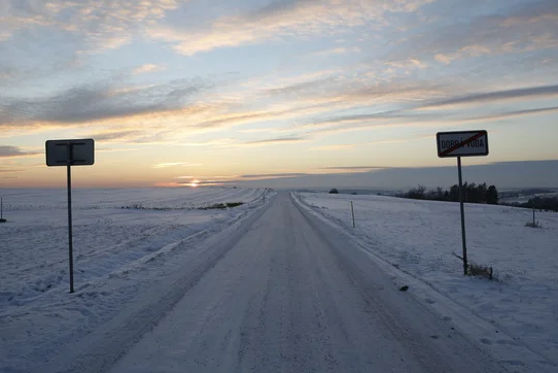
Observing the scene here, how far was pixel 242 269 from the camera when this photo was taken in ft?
31.6

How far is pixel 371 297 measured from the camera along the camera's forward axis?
714 cm

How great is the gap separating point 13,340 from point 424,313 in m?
6.40

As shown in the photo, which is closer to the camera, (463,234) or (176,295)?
(176,295)

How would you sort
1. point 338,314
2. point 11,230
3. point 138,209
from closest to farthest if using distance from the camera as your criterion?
point 338,314
point 11,230
point 138,209

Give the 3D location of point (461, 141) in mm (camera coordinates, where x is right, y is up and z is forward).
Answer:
(4516, 1101, 9172)

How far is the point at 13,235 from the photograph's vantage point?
63.0 feet

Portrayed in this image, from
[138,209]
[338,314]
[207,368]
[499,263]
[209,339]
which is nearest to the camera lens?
[207,368]

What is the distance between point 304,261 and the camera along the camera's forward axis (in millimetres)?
10634

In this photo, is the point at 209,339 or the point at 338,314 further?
the point at 338,314

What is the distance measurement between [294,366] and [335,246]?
9.09 meters

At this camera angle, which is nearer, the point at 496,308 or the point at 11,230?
the point at 496,308

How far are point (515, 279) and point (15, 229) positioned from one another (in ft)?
83.0

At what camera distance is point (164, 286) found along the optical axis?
26.9ft

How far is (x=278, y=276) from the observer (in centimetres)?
881

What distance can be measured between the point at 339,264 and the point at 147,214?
85.5ft

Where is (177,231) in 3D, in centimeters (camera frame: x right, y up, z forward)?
(-535, -237, 1947)

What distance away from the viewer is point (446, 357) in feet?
15.2

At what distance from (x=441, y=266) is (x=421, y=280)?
200 cm

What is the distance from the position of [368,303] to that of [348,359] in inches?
91.9

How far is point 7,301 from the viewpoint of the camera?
7906mm

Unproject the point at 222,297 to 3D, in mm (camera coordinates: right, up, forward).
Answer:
(-1093, -2159, 7202)

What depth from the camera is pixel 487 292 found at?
24.7 ft
